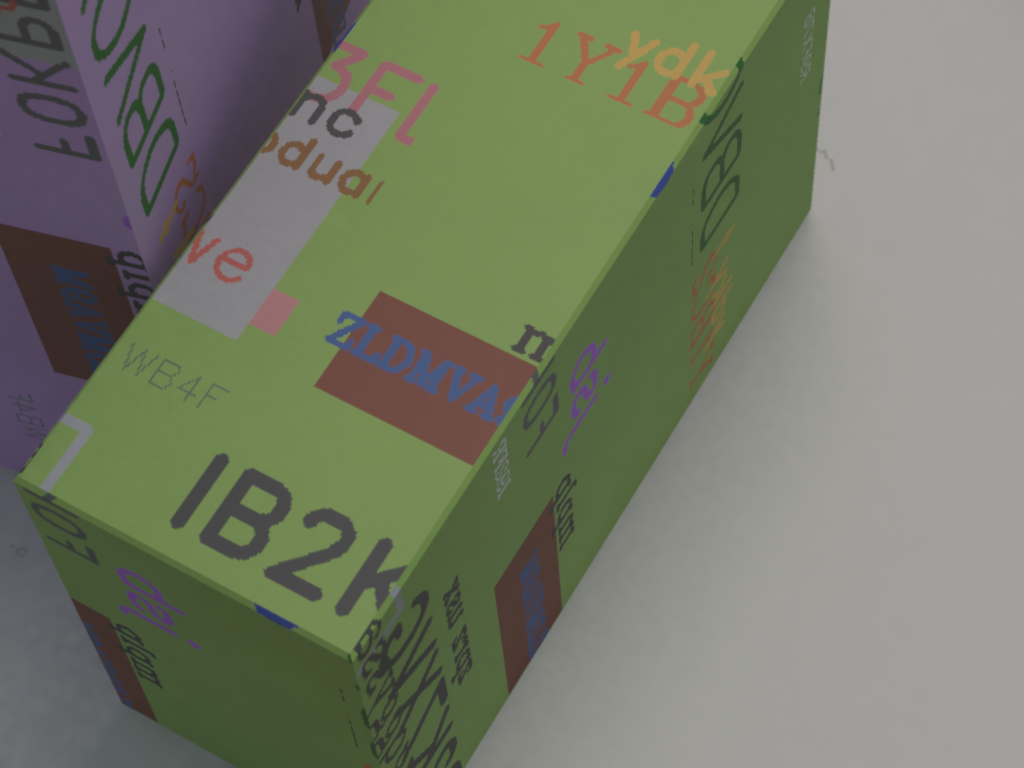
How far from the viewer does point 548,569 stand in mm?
452

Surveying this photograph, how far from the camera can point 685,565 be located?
47.9 centimetres

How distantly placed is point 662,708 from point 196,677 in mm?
89

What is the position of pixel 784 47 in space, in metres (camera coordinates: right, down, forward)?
(0.047, -0.058, 0.441)

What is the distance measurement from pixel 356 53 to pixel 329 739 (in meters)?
0.113

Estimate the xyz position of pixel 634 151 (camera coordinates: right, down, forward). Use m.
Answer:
(0.020, -0.038, 0.414)

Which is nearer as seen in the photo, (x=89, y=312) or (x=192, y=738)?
(x=89, y=312)

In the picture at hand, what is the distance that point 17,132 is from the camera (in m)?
0.380

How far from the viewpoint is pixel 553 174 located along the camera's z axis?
0.412m

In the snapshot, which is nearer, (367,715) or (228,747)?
(367,715)

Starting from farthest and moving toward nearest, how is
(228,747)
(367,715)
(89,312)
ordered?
(228,747), (89,312), (367,715)

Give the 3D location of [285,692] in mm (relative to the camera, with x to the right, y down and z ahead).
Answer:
(-36, 49, 406)

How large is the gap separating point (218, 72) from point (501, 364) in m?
0.071

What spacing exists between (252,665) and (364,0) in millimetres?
151

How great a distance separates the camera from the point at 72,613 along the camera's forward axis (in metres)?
0.481

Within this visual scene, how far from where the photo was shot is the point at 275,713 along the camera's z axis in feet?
1.376

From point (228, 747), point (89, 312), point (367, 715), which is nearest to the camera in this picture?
point (367, 715)

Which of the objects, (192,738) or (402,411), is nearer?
(402,411)

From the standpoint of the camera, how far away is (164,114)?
1.308ft

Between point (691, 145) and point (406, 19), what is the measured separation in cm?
5.4

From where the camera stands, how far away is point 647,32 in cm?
42.5

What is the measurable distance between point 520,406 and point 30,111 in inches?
3.38

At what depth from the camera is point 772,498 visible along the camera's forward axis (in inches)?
19.08
